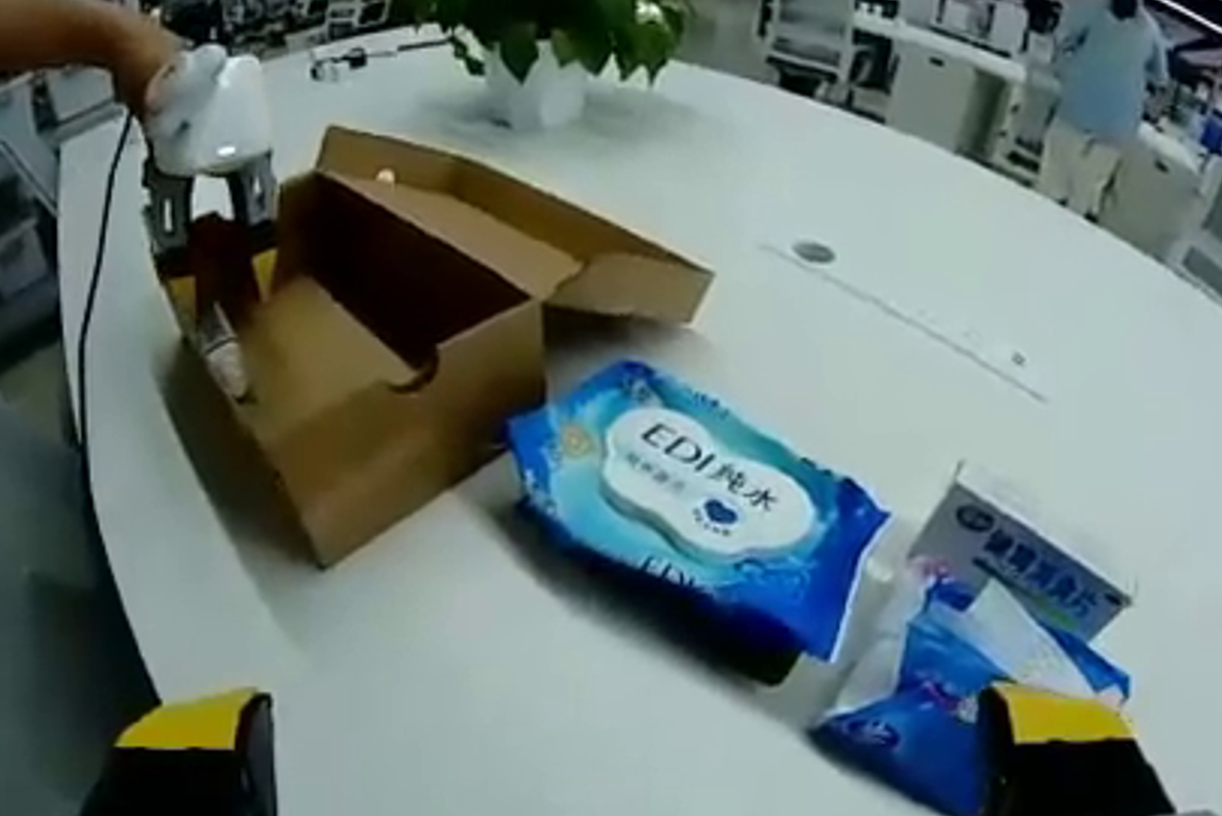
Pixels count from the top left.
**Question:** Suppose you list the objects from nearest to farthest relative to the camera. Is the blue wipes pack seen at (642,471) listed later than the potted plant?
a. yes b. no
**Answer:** b

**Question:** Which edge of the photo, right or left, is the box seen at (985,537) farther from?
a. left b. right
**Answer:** a

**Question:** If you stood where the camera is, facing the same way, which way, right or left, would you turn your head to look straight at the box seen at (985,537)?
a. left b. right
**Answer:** b

